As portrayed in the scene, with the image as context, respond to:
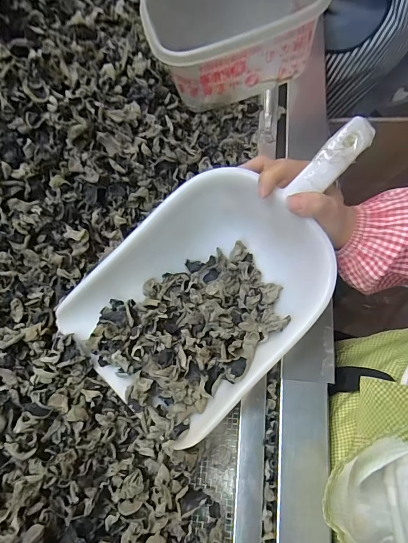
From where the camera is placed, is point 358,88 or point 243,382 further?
point 358,88

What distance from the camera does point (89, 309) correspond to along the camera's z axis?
35.5 cm

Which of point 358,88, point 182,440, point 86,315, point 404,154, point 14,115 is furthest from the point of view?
point 358,88

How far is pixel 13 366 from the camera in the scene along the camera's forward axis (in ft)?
1.073

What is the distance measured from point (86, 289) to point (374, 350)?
322mm

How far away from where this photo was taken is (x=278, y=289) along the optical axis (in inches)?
14.13

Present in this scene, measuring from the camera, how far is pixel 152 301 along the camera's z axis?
1.185 feet

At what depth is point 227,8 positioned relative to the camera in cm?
54.7

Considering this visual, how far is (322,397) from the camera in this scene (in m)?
0.328

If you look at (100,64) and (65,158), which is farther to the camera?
(100,64)

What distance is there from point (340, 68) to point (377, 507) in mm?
786

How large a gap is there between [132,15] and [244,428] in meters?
0.570

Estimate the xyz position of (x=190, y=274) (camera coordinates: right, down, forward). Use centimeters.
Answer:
(-1.4, 0.7, 37.9)

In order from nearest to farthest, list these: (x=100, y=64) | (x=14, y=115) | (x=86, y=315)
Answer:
(x=86, y=315), (x=14, y=115), (x=100, y=64)

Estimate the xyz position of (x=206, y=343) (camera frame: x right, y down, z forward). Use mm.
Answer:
(2, 74, 344)

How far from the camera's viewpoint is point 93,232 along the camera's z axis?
1.307ft

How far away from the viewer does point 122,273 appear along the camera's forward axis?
36.4 cm

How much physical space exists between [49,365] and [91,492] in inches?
4.85

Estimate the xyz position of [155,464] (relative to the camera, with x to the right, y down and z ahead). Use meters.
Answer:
(-0.046, 0.185, 0.312)

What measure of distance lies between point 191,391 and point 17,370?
0.164m

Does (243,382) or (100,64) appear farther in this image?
(100,64)

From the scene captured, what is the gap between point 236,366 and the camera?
31.8 centimetres

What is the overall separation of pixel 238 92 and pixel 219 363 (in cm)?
36.5
